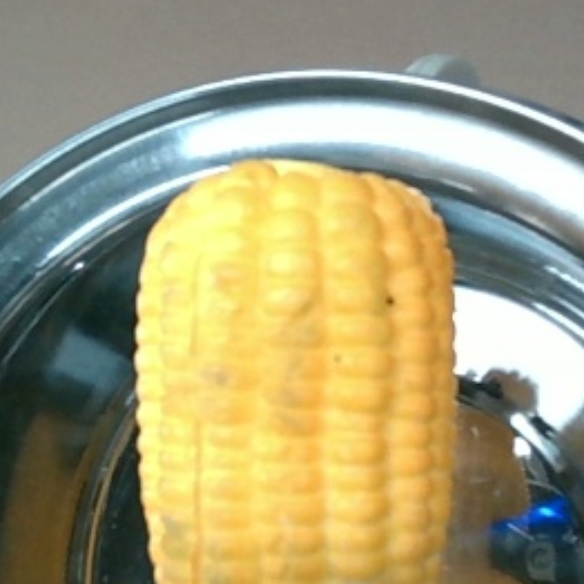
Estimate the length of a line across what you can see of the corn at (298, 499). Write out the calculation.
True size ~ 4.4 cm
Edge pixels: (143, 499), (449, 499)
Size in the image = 449 - 143 = 306 px
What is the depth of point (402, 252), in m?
0.120
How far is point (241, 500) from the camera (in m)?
0.115
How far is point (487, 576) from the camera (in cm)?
25.5
